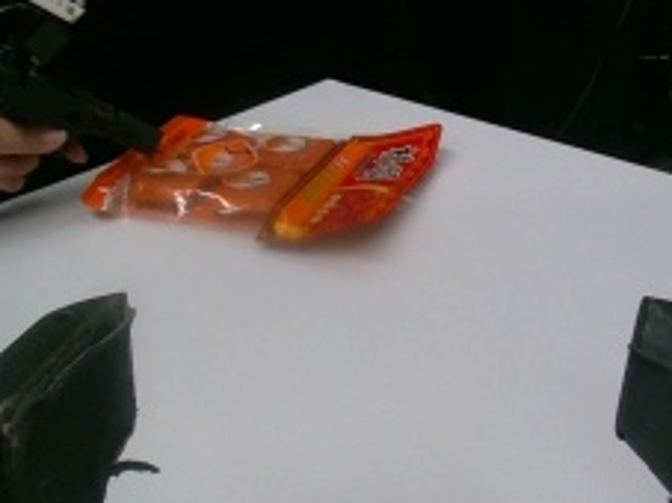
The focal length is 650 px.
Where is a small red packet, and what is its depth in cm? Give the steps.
Position in the image: (297, 187)
Opposite edges: (99, 174), (416, 185)
Span in the image = √((416 - 99)² + (185 - 174)²) = 317 px
True span ≈ 26.1 cm
Distance from the camera = focal length · true span / span in the image = 650 · 26.1 / 317 = 53.5 cm
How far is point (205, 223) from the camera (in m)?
0.499
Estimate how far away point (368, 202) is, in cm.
46.7
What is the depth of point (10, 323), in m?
0.422
